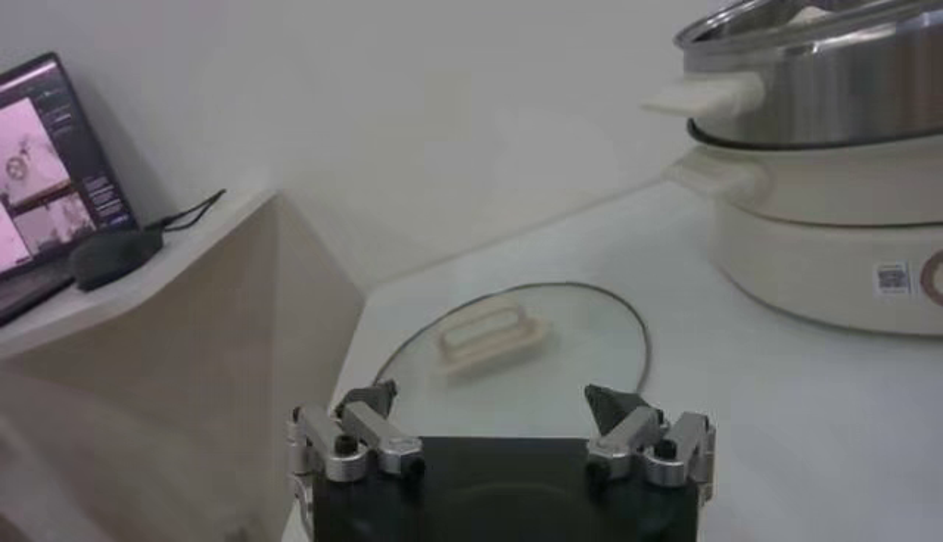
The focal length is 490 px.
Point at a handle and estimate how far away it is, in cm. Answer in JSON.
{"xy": [725, 94], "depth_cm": 29.8}
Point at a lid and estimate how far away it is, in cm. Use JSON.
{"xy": [492, 371], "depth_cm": 45.5}
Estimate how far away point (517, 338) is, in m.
0.439
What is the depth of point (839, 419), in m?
0.298
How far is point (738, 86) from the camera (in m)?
0.297
